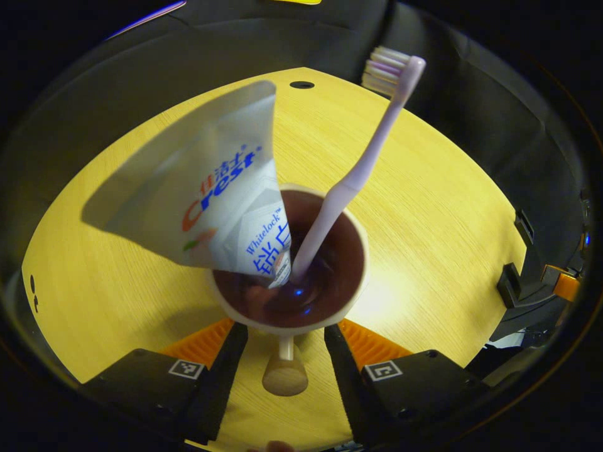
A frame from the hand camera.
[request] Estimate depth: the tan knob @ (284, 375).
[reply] 72 mm
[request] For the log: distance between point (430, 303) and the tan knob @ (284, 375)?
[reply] 183 mm
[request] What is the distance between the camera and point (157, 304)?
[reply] 154 mm
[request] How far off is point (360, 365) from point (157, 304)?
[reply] 197 mm
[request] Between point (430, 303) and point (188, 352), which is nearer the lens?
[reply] point (188, 352)
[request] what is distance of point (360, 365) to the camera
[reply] 71 mm
